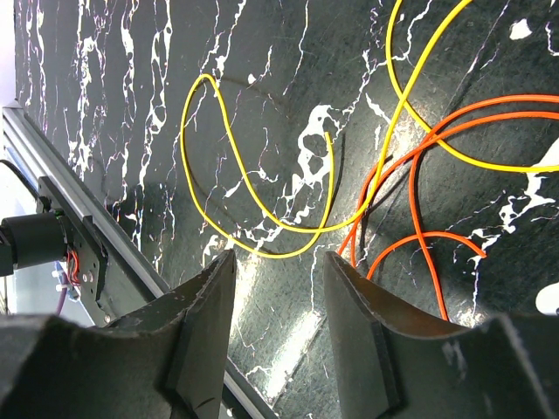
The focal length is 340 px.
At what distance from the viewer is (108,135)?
0.34m

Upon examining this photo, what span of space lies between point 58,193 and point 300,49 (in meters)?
0.41

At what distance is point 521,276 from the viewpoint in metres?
0.13

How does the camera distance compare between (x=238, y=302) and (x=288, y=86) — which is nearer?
(x=288, y=86)

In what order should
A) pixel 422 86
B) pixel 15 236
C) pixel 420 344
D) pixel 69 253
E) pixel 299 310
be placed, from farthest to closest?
1. pixel 69 253
2. pixel 15 236
3. pixel 299 310
4. pixel 422 86
5. pixel 420 344

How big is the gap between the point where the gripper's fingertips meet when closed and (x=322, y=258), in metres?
0.05

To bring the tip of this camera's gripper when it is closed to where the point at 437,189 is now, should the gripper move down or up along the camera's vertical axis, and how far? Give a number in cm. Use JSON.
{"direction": "up", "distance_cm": 3.0}

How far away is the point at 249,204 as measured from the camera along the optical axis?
225 mm

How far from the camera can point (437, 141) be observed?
14.4 centimetres

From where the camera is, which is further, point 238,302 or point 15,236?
point 15,236

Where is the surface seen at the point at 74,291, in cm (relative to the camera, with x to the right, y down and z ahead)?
(-28.4, 10.6, 46.1)

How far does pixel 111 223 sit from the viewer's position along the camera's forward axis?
36.7cm

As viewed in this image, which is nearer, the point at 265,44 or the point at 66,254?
the point at 265,44

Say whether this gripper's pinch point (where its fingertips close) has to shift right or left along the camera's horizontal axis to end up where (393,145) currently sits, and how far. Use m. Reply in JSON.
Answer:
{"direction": "right", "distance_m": 0.053}

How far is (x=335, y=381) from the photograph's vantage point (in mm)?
201

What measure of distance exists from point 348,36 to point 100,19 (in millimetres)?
272

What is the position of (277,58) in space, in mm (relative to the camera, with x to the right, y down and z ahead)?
(-3, -88, 193)

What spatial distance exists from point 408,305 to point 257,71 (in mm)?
167

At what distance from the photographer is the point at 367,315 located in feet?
0.26

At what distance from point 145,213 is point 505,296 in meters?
0.28

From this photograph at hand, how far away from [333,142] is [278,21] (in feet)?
0.25

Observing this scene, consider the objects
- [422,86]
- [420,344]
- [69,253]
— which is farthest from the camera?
[69,253]

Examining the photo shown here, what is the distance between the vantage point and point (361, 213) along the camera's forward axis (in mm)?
169

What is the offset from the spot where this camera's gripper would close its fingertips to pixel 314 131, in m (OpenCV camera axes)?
(0.019, -0.063, 0.035)

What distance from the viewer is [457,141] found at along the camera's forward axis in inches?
5.54

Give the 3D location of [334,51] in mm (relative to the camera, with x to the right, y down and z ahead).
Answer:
(26, -81, 170)

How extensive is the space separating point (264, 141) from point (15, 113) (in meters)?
0.54
